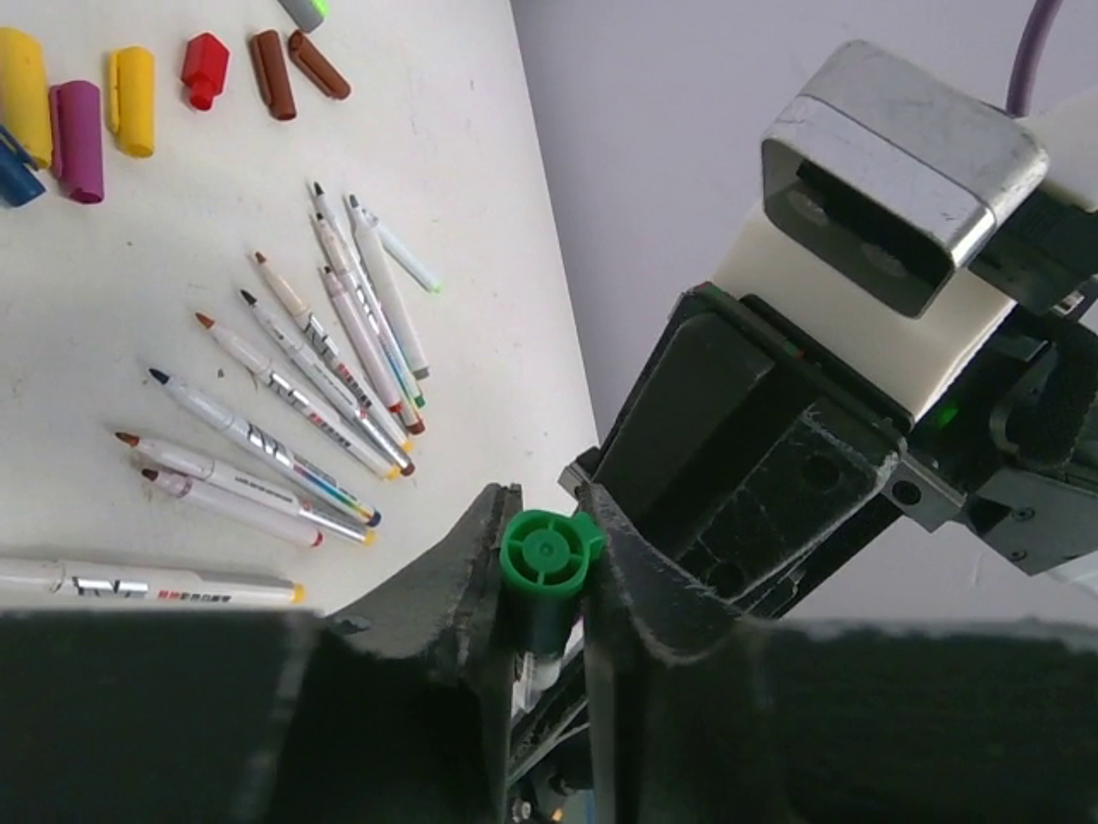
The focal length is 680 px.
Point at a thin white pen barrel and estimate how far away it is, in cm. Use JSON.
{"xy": [368, 239], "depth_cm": 37.9}
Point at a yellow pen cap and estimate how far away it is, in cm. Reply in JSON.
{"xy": [131, 78], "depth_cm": 25.1}
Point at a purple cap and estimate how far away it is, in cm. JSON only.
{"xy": [74, 102], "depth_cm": 22.7}
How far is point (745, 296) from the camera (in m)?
0.161
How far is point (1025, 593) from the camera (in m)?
0.636
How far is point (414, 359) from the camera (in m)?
0.397
